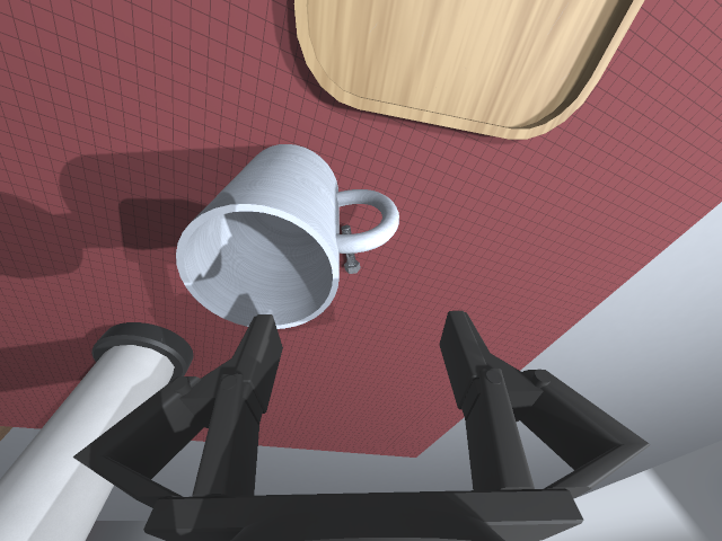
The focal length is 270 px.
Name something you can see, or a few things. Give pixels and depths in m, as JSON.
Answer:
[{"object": "bolt", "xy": [351, 262], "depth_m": 0.243}, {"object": "mug", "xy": [272, 248], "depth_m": 0.201}]

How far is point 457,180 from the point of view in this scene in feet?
0.705

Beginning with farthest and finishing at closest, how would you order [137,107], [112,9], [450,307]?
[450,307] > [137,107] > [112,9]

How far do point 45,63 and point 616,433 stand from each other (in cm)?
31.2

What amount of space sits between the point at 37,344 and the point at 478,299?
0.481m

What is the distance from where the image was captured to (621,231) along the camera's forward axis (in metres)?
0.255

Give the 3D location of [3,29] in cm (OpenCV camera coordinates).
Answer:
(-19.5, -13.2, 14.7)

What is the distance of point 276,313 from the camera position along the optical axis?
0.498ft

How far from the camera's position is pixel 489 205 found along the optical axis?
229 mm

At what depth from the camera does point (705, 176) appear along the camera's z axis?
22.7 cm

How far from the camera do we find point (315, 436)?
46.8cm

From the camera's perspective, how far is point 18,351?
0.295 m

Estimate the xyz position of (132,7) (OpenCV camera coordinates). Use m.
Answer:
(-0.124, -0.142, 0.145)

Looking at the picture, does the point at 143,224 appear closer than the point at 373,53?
No

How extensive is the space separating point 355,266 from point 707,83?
0.921ft

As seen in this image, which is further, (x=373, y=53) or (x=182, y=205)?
(x=182, y=205)

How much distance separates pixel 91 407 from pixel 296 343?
0.579 ft

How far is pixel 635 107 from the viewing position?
192 mm
